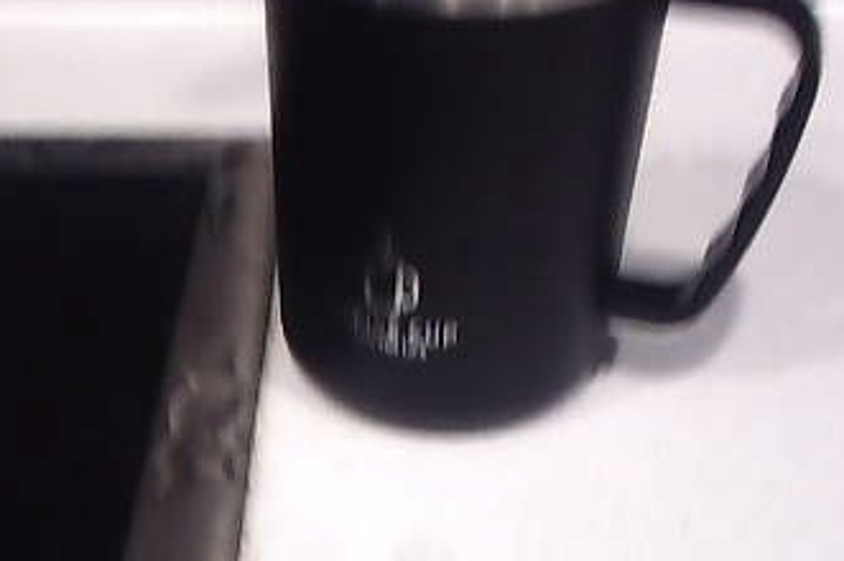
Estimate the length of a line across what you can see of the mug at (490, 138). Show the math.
True size ~ 11.0 cm
Endpoints: (272, 150), (805, 122)
Size in pixels = sqrt((805 - 272)**2 + (150 - 122)**2) = 534 px
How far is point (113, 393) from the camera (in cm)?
42.3
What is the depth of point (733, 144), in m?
0.384
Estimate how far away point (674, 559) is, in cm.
24.9
